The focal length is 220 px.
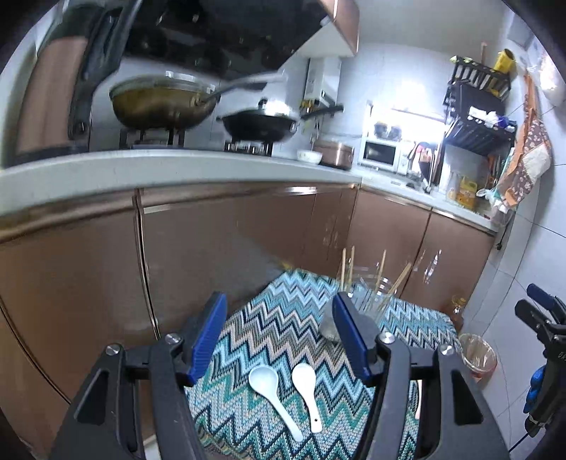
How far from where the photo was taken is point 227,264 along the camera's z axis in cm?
44.3

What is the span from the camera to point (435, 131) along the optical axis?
1.253 metres

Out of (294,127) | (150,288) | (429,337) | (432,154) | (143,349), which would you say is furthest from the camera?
(432,154)

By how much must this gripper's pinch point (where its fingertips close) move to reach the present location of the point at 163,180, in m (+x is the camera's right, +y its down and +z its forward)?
(-0.160, -0.114, 0.130)

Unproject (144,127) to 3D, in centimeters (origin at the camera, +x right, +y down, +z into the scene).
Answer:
(-34.0, -27.7, 41.4)

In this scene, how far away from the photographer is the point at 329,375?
34.0 cm

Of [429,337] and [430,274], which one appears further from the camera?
[430,274]

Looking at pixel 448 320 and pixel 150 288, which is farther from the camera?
pixel 448 320

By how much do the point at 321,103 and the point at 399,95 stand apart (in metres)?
0.723

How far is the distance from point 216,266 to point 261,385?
0.788 feet

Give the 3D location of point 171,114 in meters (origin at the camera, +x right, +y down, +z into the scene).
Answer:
(-0.258, -0.296, 0.409)

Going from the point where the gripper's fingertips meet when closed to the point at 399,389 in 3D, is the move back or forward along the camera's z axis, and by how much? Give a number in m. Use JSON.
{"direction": "back", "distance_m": 0.081}

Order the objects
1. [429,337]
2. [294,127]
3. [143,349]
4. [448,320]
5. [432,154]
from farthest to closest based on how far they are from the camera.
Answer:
[432,154] > [294,127] > [448,320] > [429,337] > [143,349]

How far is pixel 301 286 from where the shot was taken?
63.2 cm

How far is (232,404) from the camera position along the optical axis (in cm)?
25.8

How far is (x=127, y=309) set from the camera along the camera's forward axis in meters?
0.264

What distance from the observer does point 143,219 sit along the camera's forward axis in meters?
0.256

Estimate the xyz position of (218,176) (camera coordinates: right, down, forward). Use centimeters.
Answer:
(-10.3, -10.3, 34.2)

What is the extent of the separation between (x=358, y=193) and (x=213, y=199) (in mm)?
1031

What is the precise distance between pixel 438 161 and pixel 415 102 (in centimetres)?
53.0

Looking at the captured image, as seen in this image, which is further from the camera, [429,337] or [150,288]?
[429,337]

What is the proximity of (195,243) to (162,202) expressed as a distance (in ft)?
0.328

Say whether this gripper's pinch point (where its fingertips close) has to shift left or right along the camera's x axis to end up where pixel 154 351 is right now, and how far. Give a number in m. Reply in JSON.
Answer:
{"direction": "left", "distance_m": 0.048}

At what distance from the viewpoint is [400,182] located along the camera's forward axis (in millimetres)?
1462

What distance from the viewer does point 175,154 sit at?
0.262 metres

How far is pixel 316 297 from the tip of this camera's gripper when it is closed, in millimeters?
486

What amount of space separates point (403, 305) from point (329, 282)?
0.258m
